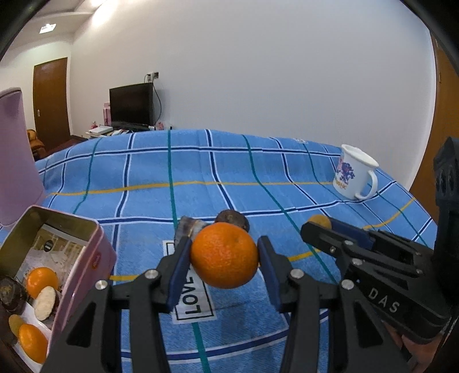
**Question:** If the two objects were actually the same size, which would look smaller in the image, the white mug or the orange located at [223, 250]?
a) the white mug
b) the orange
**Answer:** a) the white mug

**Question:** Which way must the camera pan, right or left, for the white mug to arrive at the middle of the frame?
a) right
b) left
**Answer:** a) right

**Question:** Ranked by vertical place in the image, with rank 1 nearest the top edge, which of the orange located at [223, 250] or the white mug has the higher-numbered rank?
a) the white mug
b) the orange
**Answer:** b) the orange

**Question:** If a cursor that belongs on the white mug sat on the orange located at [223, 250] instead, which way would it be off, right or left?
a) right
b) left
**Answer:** b) left

